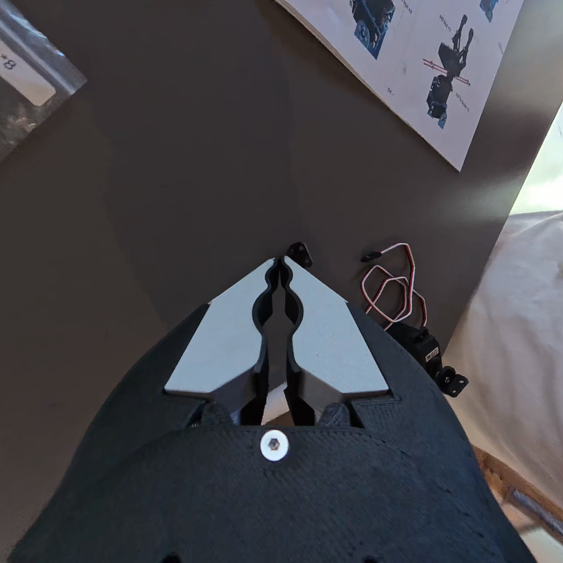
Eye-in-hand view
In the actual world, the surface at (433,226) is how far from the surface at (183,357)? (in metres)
As the crow flies, the surface at (433,226) to the surface at (183,357) is 0.233 m.

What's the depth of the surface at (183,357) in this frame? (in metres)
The surface at (183,357) sits 0.074 m from the camera.

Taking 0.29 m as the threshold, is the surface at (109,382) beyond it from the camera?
no

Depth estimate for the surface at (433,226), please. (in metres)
Along the camera's viewing axis, the surface at (433,226) is 0.216 m out.

